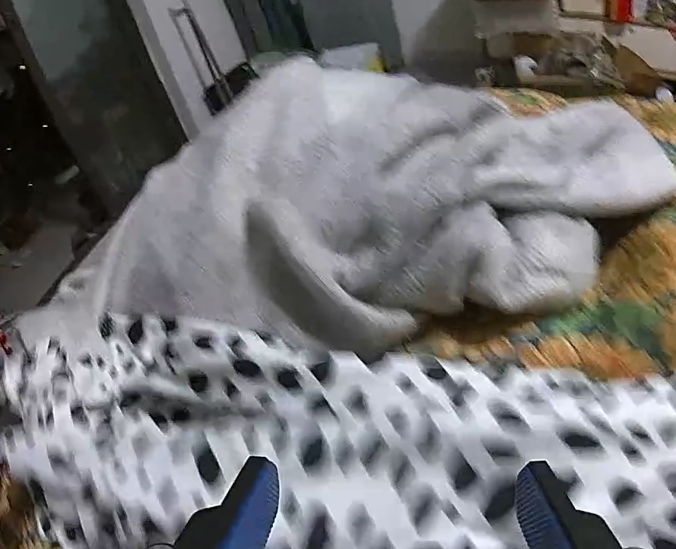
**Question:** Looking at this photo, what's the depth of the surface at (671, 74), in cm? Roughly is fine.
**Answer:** 168 centimetres

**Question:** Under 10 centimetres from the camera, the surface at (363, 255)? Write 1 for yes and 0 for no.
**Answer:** 0

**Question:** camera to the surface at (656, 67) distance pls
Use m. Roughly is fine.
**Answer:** 1.71 metres

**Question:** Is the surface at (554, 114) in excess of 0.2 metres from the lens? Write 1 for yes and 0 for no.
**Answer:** 1

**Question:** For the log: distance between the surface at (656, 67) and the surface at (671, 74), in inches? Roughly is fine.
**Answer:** 3 inches

